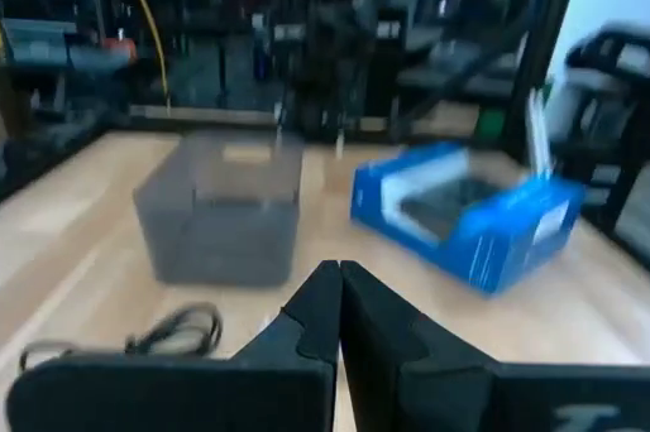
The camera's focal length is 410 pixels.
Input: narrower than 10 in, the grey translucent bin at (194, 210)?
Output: yes
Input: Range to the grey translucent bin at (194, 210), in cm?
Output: 33.7 cm
